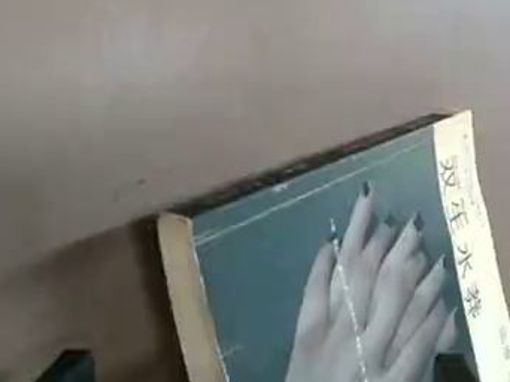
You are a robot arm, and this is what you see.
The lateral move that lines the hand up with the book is 1.6 cm right.
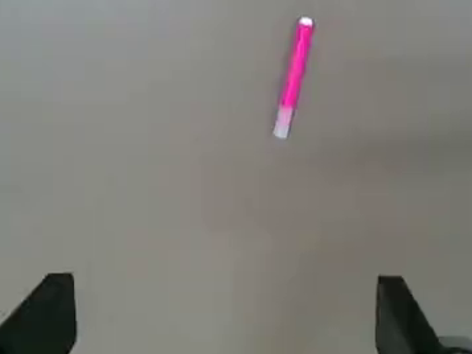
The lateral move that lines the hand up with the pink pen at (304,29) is 5.3 cm right.
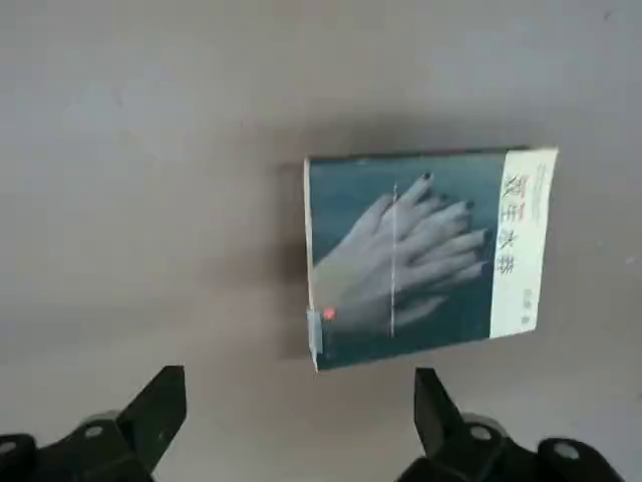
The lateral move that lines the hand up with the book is 8.6 cm right.
